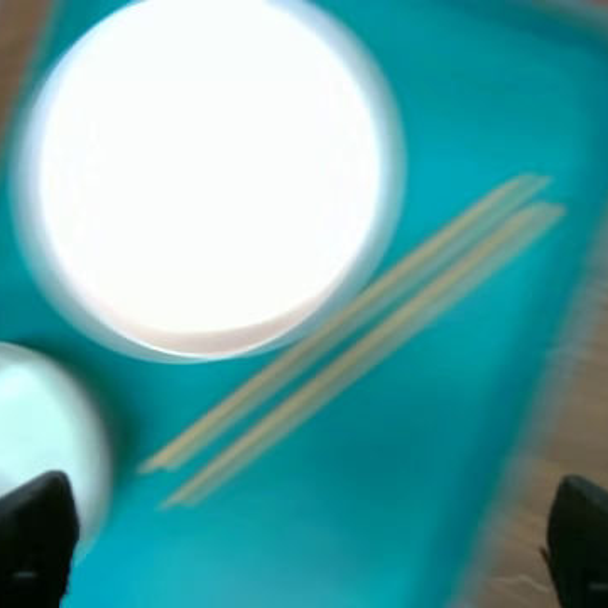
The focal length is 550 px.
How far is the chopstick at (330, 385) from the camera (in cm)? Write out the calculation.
True size ≈ 24.4 cm
Edges: (184, 504), (552, 205)
Size in the image = √((552 - 184)² + (504 - 205)²) = 474 px
Depth = focal length · true size / size in the image = 550 · 24.4 / 474 = 28.3 cm
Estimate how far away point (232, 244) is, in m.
0.29
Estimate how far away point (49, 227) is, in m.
0.29
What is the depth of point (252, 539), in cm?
28.7
